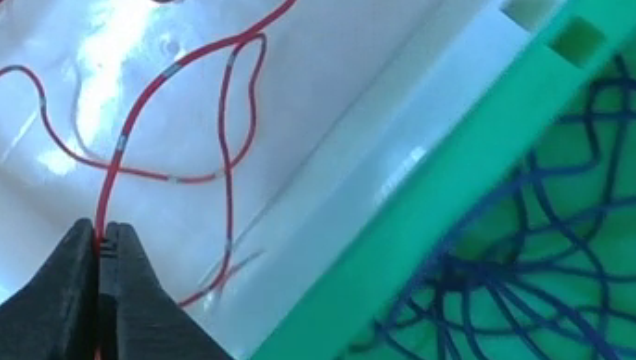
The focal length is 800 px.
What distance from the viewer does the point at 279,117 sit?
0.225 metres

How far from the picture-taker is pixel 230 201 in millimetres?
230

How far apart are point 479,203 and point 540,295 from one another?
0.090m

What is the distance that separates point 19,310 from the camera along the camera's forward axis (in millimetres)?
92

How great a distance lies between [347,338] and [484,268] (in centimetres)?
8.1

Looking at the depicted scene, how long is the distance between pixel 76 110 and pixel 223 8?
0.053 meters

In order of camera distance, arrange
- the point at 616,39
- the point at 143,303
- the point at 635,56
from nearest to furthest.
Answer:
the point at 143,303 < the point at 616,39 < the point at 635,56

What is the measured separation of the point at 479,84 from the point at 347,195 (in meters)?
0.030

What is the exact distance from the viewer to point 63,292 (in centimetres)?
10.0

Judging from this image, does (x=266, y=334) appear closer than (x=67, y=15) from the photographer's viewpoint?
Yes

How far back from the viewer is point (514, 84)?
14.5 cm

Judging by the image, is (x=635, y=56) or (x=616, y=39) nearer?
(x=616, y=39)

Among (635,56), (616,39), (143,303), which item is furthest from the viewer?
(635,56)

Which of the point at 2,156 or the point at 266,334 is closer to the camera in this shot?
the point at 266,334

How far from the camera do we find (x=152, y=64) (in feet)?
0.732

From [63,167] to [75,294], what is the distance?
0.140m

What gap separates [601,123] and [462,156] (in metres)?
0.087

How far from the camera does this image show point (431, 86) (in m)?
0.146

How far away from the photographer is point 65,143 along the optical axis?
229 mm

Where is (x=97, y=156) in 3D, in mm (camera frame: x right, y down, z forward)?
(-65, -7, 229)

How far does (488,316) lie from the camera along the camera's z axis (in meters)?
0.232

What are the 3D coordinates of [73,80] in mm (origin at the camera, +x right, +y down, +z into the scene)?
(-71, -29, 225)

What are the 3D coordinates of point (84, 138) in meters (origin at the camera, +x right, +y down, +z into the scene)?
(-0.069, -0.012, 0.228)
